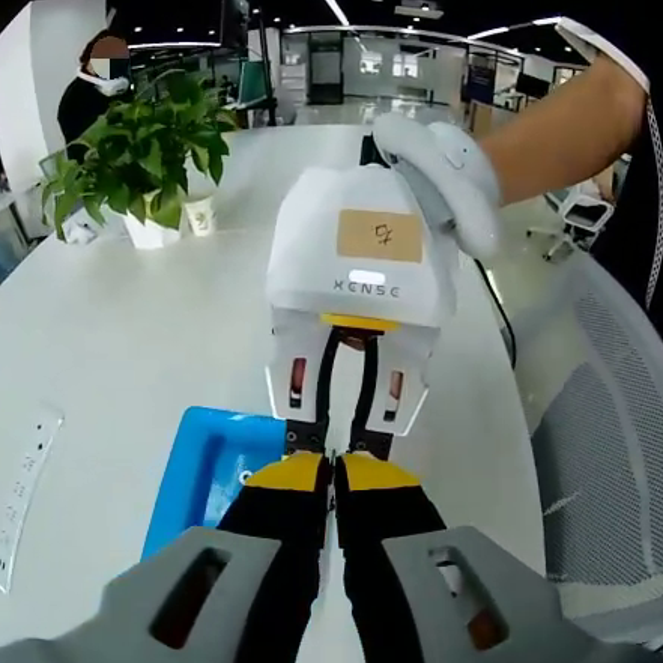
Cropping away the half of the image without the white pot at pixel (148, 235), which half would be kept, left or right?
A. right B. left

B. left

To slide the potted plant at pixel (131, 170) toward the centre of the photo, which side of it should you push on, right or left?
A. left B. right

A. left

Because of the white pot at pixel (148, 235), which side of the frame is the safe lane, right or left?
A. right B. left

A. right

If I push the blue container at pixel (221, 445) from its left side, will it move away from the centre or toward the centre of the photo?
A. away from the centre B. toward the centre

B. toward the centre

